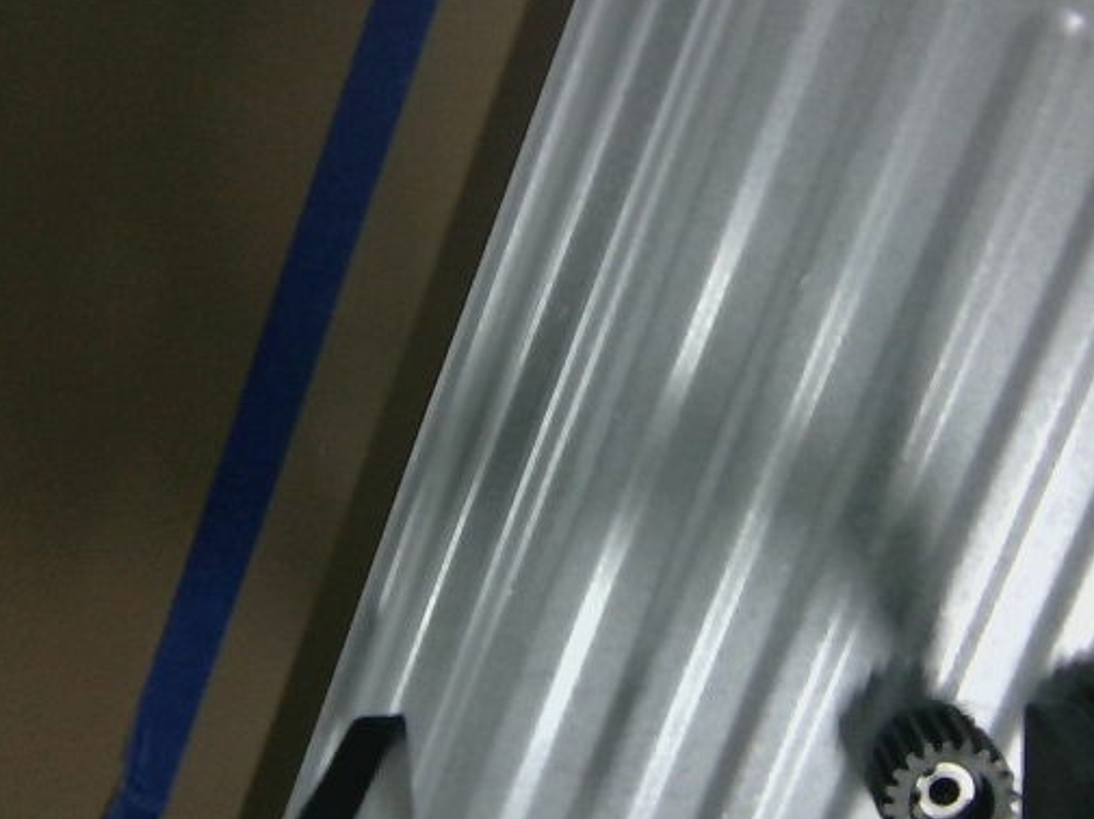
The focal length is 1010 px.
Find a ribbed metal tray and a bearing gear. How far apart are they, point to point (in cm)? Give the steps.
Ribbed metal tray: at (893, 328), depth ≈ 16.0 cm
Bearing gear: at (941, 781), depth ≈ 16.0 cm
Difference across the image ≈ 7.2 cm
Depth difference = 16.0 − 16.0 = 0.0 cm
Distance = √(difference across the image² + depth difference²) = √(7.2² + 0.0²) = 7.2 cm
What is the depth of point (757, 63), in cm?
15.6
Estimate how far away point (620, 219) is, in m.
0.159
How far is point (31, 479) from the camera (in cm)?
16.7
